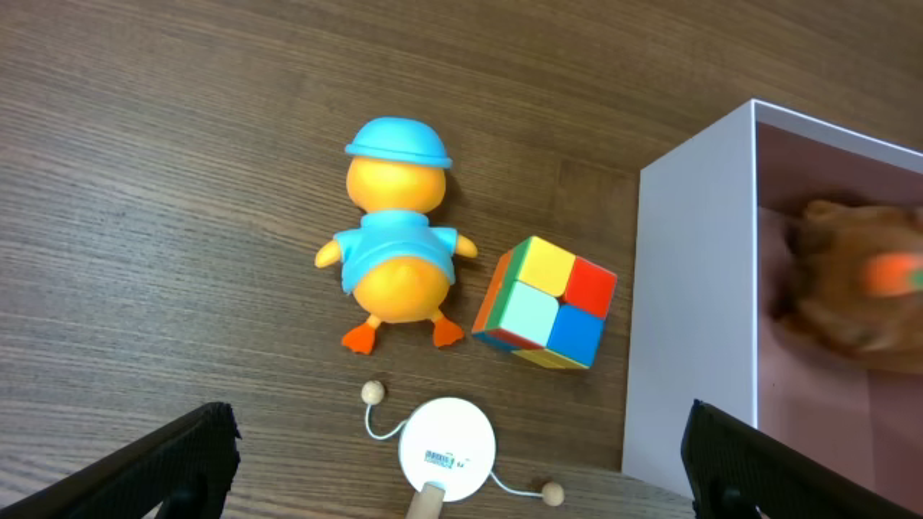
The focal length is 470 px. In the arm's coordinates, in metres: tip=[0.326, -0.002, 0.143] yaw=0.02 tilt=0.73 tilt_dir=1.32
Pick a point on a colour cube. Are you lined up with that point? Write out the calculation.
Colour cube: pixel (542, 312)
Going straight down, the gripper lands at: (389, 393)
Offset right in the image ≈ 0.066 m
Offset up in the image ≈ 0.039 m
Image right, in the arm's axes = (cos(yaw), sin(yaw)) = (cos(0.02), sin(0.02)) = (1.000, 0.020)
Image up, in the arm's axes = (-sin(yaw), cos(yaw)) = (-0.020, 1.000)
Move = offset right * image right + offset up * image up = 0.066 * (1.000, 0.020) + 0.039 * (-0.020, 1.000) = (0.065, 0.040) m
Goal = tip + move = (0.326, -0.002) + (0.065, 0.040) = (0.391, 0.038) m
Length of the move = sqrt(0.065^2 + 0.040^2) = 0.076 m
Lined up (within 0.02 m)? 0.076 >= 0.02, so no
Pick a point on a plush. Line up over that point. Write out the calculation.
Plush: pixel (854, 304)
Going straight down, the gripper lands at: (389, 393)
Offset right in the image ≈ 0.251 m
Offset up in the image ≈ 0.048 m
Image right, in the arm's axes = (cos(yaw), sin(yaw)) = (cos(0.02), sin(0.02)) = (1.000, 0.020)
Image up, in the arm's axes = (-sin(yaw), cos(yaw)) = (-0.020, 1.000)
Move = offset right * image right + offset up * image up = 0.251 * (1.000, 0.020) + 0.048 * (-0.020, 1.000) = (0.250, 0.053) m
Goal = tip + move = (0.326, -0.002) + (0.250, 0.053) = (0.576, 0.051) m
Length of the move = sqrt(0.250^2 + 0.053^2) = 0.256 m
Already lined up (within 0.02 m)? 0.256 >= 0.02, so no
